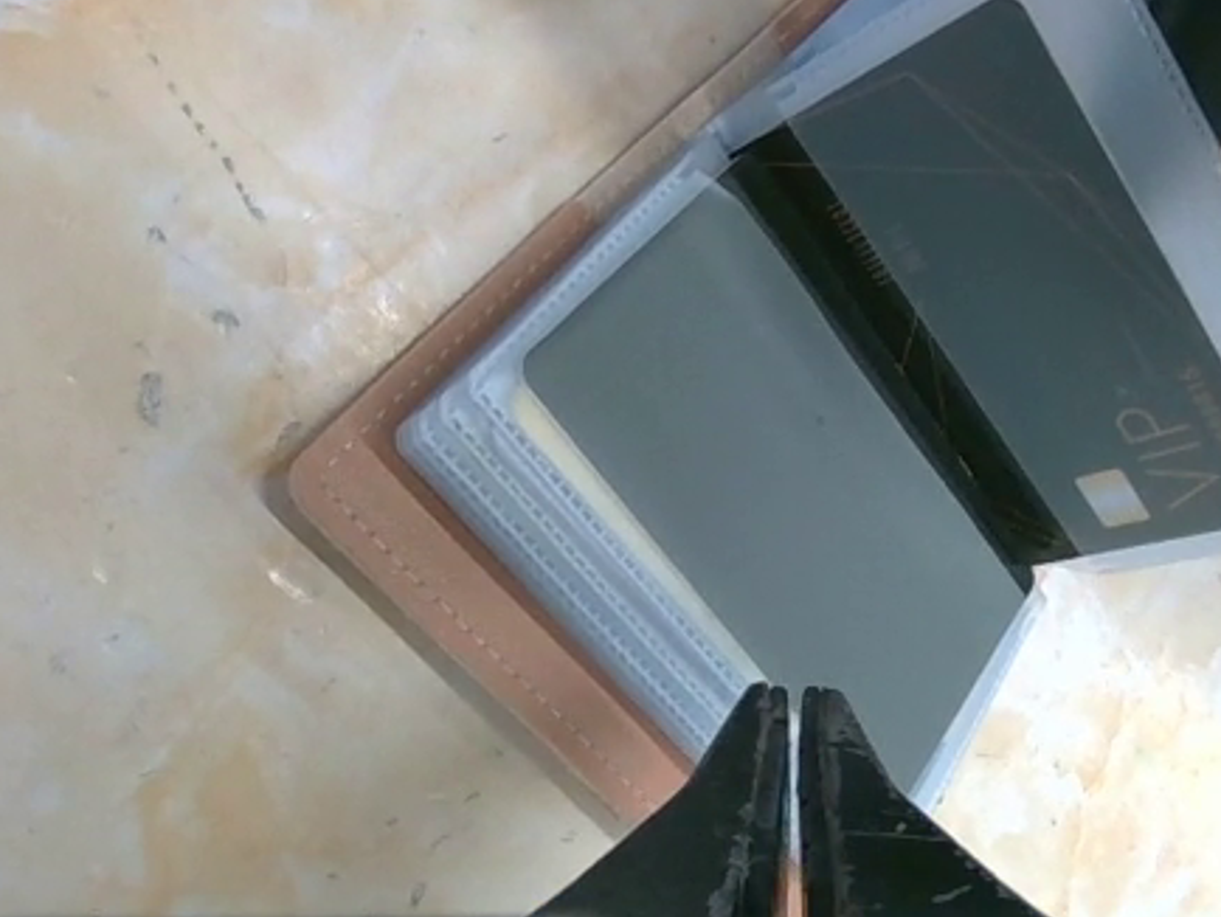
Reading the scene left to right like a line of text, which comes first, the black card at (935, 189) or the dark grey card at (696, 378)? The dark grey card
If the photo is cropped starting at the upper edge, would the dark grey card at (696, 378) be removed before the black card at (935, 189)? No
The arm nudges the black card at (935, 189) directly toward the dark grey card at (696, 378). In which image direction does the black card at (935, 189) move, right or left? Left
Calling sorted(objects, key=lambda o: o.y) on pixel coordinates with y pointing down, which is last, the dark grey card at (696, 378) or the black card at (935, 189)? The dark grey card
